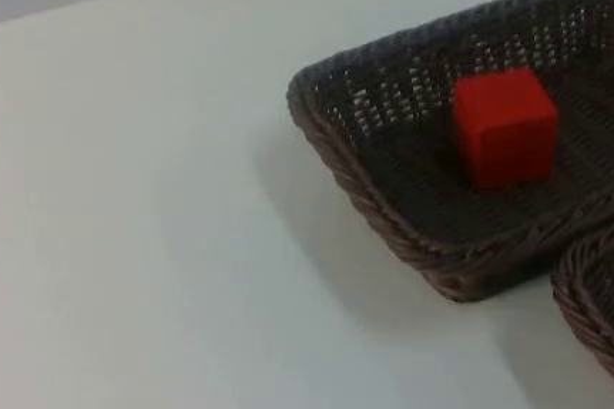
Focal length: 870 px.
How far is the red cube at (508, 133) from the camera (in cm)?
52.5
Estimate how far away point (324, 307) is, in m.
0.502
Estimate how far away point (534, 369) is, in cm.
47.2
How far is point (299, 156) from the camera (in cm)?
58.8
